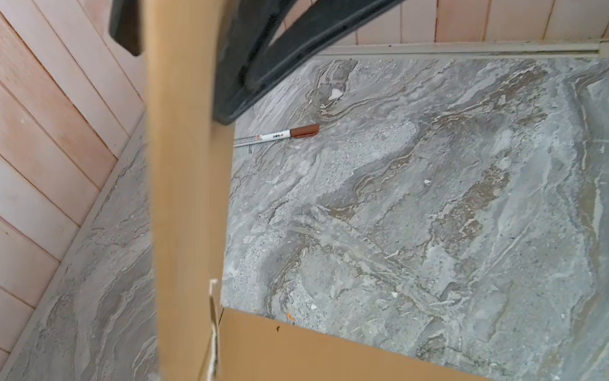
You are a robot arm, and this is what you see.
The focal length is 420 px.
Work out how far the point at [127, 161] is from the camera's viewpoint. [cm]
Roughly 67.2 centimetres.
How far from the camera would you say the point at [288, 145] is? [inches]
Roughly 24.6 inches.
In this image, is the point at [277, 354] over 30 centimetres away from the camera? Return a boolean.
True
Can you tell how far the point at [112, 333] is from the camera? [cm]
Roughly 50.4 centimetres.
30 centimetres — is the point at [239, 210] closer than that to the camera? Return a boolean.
False
